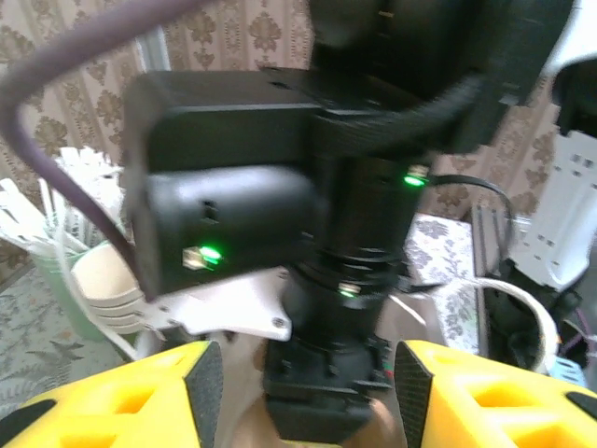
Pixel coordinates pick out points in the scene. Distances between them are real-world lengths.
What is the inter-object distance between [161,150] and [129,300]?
1.080 ft

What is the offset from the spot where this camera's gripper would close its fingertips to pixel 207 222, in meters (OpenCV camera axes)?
(-0.029, -0.035, 0.010)

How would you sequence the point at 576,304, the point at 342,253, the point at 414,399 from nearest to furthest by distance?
the point at 414,399, the point at 342,253, the point at 576,304

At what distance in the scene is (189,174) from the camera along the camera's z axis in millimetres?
101

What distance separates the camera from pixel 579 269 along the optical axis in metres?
0.400

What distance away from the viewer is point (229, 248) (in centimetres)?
11.1

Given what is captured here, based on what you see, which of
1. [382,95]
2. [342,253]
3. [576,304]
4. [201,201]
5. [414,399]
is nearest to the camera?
[414,399]

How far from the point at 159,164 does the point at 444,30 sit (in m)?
0.087

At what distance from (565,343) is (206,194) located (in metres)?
0.615

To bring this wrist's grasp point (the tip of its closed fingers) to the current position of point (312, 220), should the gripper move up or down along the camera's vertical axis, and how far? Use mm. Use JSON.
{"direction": "up", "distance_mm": 36}

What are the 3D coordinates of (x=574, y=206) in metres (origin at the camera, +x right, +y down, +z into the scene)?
(0.256, -0.017, 0.339)

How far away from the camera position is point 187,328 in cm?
18.4

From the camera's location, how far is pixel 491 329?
1.720 feet

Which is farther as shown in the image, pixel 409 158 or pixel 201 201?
pixel 409 158

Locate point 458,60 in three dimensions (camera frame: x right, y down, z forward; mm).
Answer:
(45, -47, 104)

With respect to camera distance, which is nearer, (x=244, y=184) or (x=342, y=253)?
(x=244, y=184)

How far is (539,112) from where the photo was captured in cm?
63.2

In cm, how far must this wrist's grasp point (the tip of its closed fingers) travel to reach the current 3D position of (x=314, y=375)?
9.0

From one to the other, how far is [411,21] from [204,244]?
0.289 ft

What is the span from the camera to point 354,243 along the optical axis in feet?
0.498

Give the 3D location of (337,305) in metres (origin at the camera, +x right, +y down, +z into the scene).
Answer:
(0.016, 0.037, 0.168)

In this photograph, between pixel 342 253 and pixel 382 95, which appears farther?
pixel 342 253

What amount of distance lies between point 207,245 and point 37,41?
66.9 centimetres

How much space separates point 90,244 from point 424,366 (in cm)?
43.9

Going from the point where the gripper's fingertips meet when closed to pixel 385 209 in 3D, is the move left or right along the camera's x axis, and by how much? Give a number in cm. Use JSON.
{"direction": "right", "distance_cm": 3.1}

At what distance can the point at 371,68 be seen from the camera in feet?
0.422

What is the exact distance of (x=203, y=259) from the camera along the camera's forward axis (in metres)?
0.108
